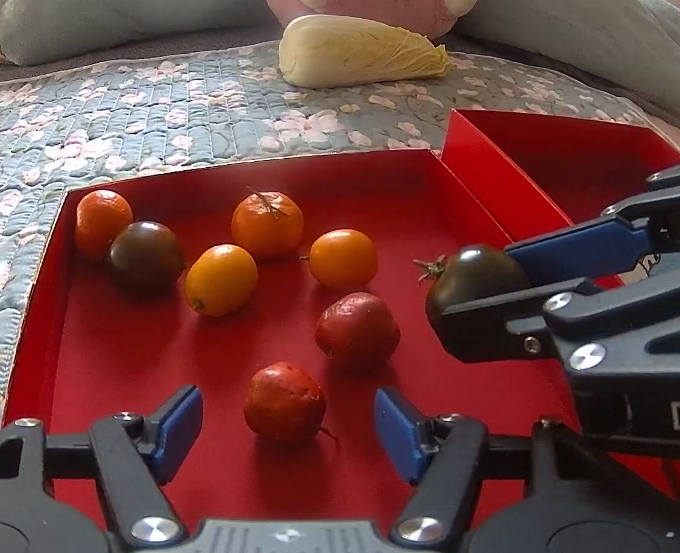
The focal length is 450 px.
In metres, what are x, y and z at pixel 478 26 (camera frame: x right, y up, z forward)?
(0.259, 0.447, 0.696)

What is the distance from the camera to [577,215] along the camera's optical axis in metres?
0.309

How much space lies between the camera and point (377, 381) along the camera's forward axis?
197 mm

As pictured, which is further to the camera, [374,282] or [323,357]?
[374,282]

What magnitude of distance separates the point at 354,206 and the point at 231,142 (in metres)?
0.134

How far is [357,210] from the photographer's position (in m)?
0.287

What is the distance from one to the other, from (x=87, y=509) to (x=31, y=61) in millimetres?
689

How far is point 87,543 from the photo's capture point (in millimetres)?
46

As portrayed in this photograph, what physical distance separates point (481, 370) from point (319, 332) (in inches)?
3.19

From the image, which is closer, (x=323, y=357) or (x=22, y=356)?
(x=22, y=356)

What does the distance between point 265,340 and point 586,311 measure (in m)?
0.152

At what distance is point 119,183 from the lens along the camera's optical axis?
0.245 meters

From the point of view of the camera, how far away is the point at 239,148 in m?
0.343

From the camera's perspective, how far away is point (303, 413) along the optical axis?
159mm

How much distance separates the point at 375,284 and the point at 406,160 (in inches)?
3.94

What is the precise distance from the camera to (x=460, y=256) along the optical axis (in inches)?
5.78

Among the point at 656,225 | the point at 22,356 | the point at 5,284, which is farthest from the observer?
the point at 5,284

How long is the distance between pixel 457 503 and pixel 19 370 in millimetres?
168

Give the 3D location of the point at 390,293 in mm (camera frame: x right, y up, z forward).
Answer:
(27, -9, 238)

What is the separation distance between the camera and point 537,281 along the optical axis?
15.3 cm

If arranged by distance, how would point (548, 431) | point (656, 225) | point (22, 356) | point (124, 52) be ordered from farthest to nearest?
1. point (124, 52)
2. point (22, 356)
3. point (656, 225)
4. point (548, 431)

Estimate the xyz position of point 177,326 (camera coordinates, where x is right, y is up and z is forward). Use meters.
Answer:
(-0.079, -0.024, 0.208)

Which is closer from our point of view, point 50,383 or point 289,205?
point 50,383
